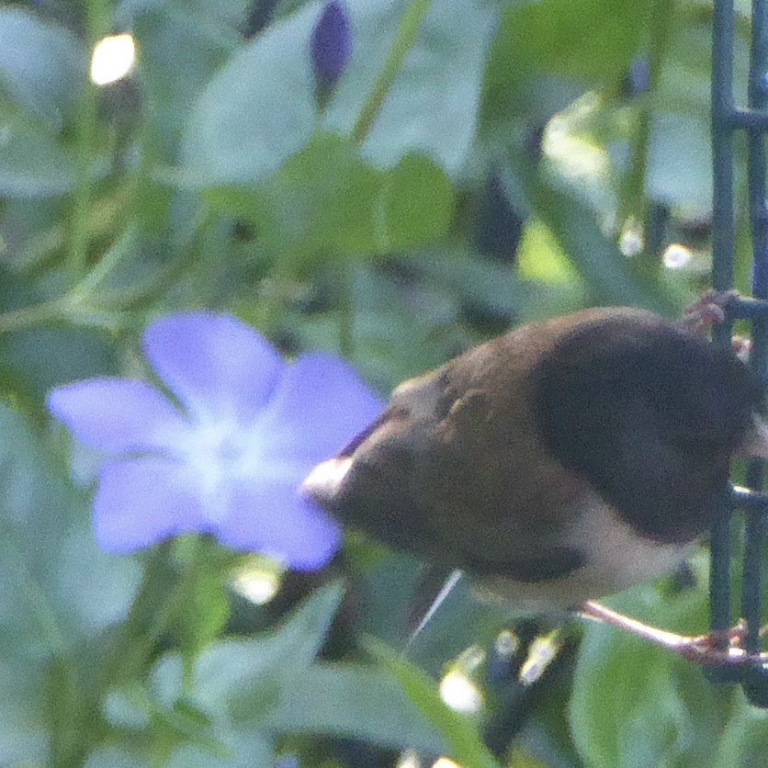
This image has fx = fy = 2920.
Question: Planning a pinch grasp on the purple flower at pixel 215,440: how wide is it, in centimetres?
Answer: Something like 6 centimetres.

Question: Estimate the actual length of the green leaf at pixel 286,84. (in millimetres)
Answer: That's around 60 millimetres.

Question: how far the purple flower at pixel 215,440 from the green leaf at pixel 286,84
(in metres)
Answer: 0.07 metres

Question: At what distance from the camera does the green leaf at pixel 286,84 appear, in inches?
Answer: 21 inches from the camera.

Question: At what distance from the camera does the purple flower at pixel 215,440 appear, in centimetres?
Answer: Estimated at 56 centimetres.

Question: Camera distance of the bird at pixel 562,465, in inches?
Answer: Its depth is about 23 inches.

